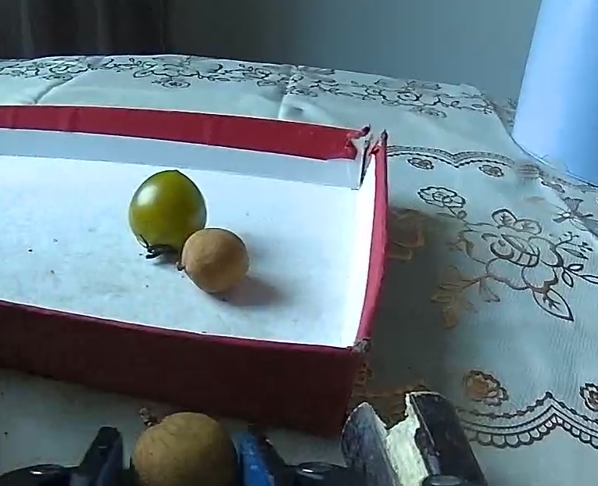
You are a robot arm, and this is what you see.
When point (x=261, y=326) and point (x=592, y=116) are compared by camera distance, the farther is point (x=592, y=116).
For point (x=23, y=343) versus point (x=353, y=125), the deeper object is point (x=353, y=125).
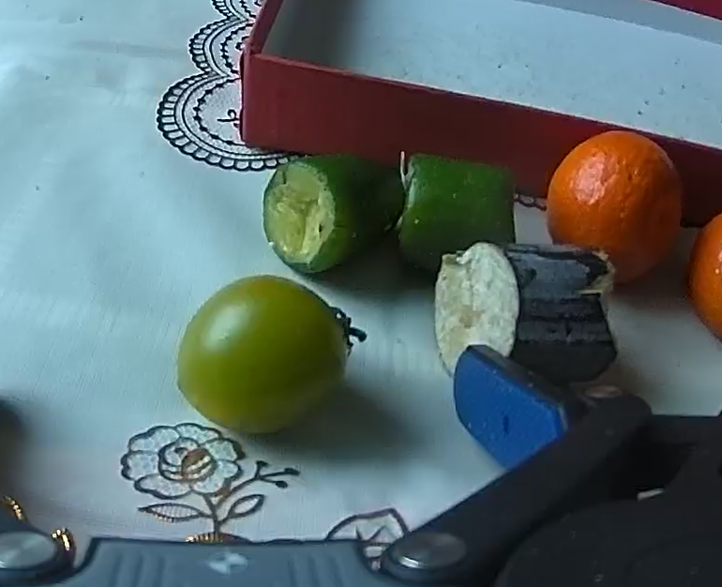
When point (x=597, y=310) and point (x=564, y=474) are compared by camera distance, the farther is point (x=597, y=310).
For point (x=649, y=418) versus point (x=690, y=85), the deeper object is point (x=690, y=85).
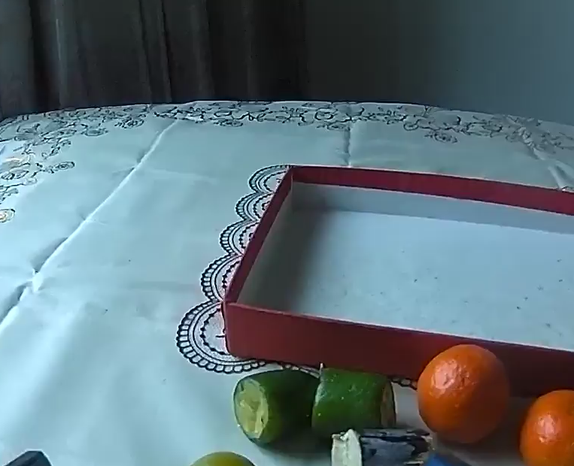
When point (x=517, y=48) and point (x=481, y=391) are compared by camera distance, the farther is point (x=517, y=48).
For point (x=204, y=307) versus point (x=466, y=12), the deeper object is point (x=466, y=12).
